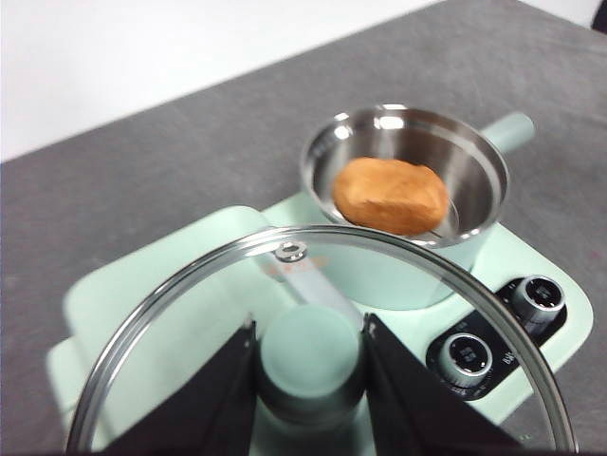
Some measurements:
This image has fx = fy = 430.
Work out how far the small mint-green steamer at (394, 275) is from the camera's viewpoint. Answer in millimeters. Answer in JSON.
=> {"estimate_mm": 311}
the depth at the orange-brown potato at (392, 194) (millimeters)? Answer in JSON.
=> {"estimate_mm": 321}
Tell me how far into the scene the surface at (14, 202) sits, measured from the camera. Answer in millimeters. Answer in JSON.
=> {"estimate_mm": 499}
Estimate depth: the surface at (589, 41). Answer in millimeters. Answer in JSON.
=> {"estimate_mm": 748}
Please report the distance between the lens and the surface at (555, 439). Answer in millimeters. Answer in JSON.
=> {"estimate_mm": 134}
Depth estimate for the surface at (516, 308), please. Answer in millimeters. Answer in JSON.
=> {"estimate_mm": 343}
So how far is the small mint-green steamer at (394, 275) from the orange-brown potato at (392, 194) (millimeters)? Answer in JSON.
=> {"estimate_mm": 61}
